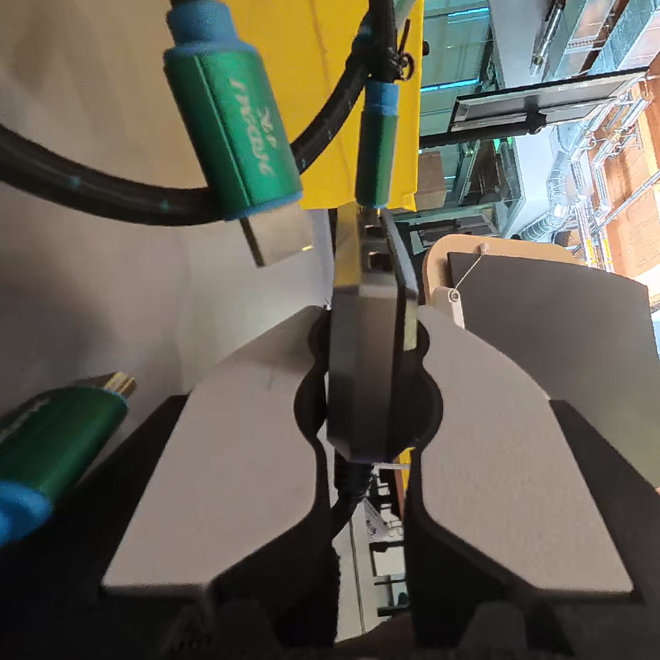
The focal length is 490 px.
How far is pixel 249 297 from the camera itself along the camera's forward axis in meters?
0.252

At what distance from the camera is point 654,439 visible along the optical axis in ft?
2.059

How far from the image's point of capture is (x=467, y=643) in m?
0.053

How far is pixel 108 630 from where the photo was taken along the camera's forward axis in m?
0.059

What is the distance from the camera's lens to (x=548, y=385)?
518mm

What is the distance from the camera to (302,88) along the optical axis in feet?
0.965

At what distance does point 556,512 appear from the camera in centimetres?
6.8

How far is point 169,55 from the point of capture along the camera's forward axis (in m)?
0.087

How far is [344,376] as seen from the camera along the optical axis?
10.2cm
